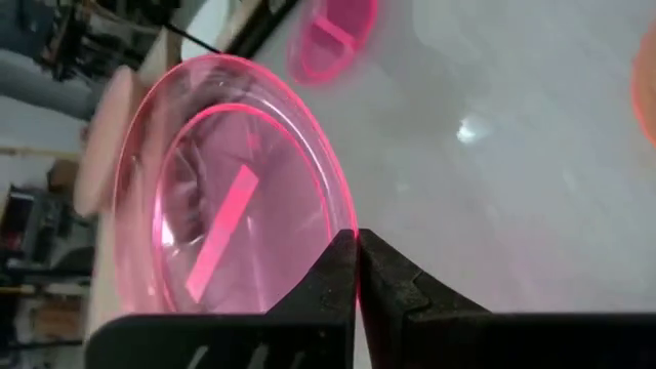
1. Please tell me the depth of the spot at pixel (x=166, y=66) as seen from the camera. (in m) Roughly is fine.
0.39
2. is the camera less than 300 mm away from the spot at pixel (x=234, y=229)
Yes
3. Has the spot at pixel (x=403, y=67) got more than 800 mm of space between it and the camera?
No
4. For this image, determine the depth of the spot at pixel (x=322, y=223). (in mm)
121
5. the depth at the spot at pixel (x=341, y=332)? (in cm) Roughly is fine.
4
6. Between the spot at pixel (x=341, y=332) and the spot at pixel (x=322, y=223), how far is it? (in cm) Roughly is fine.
8
